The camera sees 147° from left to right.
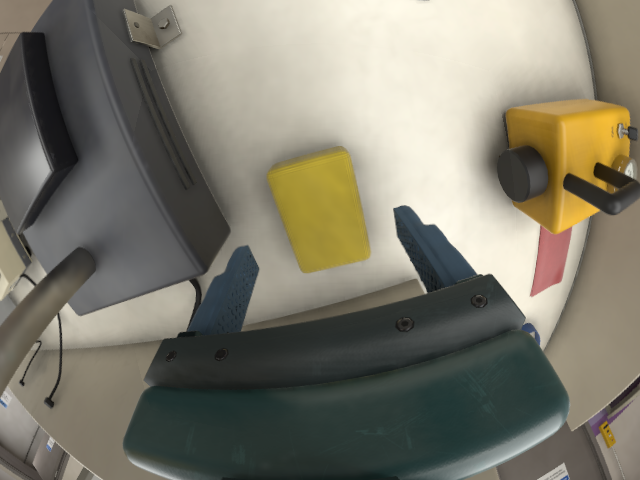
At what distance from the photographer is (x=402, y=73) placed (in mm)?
151

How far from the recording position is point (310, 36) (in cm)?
13.8

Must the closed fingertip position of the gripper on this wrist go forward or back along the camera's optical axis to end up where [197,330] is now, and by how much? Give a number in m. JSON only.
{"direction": "back", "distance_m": 0.061}

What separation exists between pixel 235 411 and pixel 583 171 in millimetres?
254

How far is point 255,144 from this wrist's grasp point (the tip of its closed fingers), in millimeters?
93

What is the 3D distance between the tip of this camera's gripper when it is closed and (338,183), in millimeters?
41

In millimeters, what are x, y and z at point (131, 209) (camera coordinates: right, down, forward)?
(-115, -19, 122)

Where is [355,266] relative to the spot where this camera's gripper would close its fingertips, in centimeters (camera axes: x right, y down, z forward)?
(3.2, 2.5, 8.2)

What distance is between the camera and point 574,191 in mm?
109

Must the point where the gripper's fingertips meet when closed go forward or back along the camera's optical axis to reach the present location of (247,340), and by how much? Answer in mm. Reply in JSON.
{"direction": "back", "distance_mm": 88}

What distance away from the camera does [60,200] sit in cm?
11.5

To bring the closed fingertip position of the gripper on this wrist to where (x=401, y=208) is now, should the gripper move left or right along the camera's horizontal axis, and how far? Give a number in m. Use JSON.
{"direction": "right", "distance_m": 0.045}

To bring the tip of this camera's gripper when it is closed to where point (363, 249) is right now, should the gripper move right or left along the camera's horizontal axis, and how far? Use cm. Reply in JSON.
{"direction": "right", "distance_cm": 3.2}

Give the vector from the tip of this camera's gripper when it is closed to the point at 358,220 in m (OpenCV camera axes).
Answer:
(0.026, -0.014, 0.026)

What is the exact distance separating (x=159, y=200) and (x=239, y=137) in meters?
0.083

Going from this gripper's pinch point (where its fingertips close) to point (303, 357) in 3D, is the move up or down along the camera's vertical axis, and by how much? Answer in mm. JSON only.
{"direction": "down", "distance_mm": 28}

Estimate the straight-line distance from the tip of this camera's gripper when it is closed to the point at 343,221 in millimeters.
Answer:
33

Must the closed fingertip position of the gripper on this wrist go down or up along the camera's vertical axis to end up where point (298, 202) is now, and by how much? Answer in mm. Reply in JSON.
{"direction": "up", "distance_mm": 26}

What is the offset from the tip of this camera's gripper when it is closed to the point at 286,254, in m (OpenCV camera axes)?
(-0.032, 0.013, 0.074)

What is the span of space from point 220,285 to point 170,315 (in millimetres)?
222
